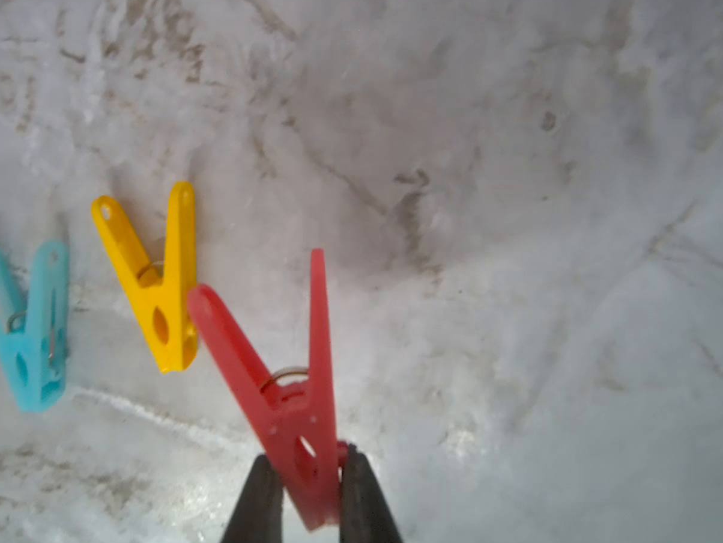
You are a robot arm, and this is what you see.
Input: So how far away from us is the surface at 205,252 in this picture, in cm?
Output: roughly 12.7 cm
Input: Depth estimate for the surface at 10,6, please. Use cm.
Output: roughly 10.8 cm
Input: Tell me how far into the scene the surface at 645,363 sits, measured from the camera. Use cm.
Output: roughly 13.6 cm
Input: Figure out the depth difference between the surface at 131,423 and the closer surface at 98,162
Use cm.
Output: roughly 2.3 cm
Input: Find the real distance, not the image one, between the surface at 626,244 and the surface at 645,363. Use cm.
Output: roughly 3.6 cm
Input: How far does the surface at 626,244 lie from the point of view of this shot, in cm?
Output: roughly 12.7 cm
